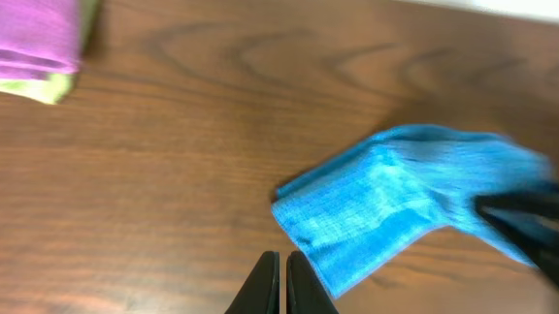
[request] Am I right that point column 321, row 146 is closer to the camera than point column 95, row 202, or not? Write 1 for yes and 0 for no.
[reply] 0
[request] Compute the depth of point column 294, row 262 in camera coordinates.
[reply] Roughly 8.4 cm from the viewpoint.
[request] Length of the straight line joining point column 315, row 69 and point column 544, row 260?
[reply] Somewhere around 26.4 cm.
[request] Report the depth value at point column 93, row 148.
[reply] About 29.4 cm.
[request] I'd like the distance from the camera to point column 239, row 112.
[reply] Point column 239, row 112 sits about 33.0 cm away.
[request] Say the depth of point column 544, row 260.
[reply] Looks like 19.9 cm.
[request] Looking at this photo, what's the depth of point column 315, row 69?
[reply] It's about 35.8 cm away.
